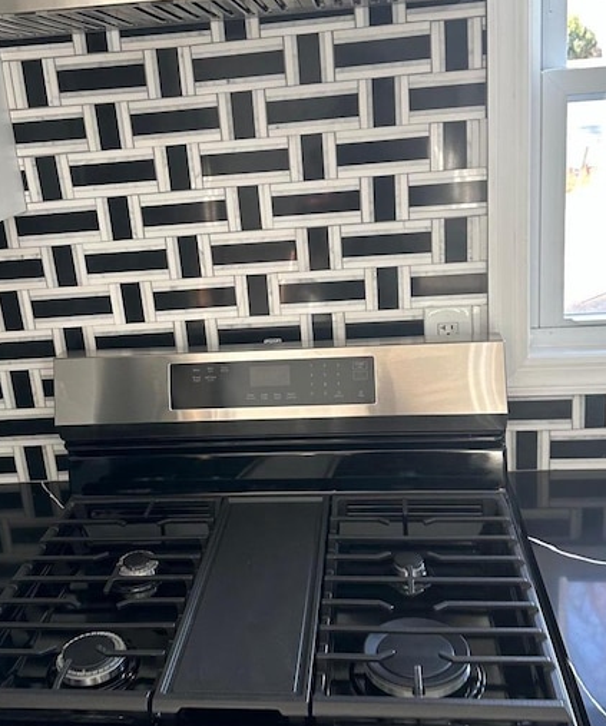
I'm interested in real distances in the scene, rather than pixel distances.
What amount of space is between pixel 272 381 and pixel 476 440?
0.36 m

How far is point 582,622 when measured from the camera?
3.89ft

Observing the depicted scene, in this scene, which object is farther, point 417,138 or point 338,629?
point 417,138

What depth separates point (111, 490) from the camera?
1.65 meters

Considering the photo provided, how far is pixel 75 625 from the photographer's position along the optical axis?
3.90 feet

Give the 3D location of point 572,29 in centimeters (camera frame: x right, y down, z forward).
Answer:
(45, -56, 161)

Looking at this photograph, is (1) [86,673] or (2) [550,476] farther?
(2) [550,476]

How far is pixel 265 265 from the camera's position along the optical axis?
165 centimetres

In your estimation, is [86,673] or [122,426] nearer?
[86,673]

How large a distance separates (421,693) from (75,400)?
0.87 metres

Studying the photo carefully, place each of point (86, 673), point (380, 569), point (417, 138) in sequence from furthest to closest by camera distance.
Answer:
point (417, 138), point (380, 569), point (86, 673)

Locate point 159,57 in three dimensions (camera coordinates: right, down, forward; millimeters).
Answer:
(-241, -511, 1575)

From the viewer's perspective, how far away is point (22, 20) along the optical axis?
1.27 m

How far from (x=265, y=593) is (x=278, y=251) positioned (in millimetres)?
640

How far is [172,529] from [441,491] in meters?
0.45

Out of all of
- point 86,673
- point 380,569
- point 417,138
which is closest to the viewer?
point 86,673

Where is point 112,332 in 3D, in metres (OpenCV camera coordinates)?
(-0.35, -0.06, 1.71)

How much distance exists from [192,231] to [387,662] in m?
0.86

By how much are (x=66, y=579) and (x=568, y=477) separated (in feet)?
2.93

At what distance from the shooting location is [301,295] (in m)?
1.66

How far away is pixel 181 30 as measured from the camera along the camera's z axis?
5.10 feet

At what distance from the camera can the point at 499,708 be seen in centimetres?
100

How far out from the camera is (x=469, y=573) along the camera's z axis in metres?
1.31
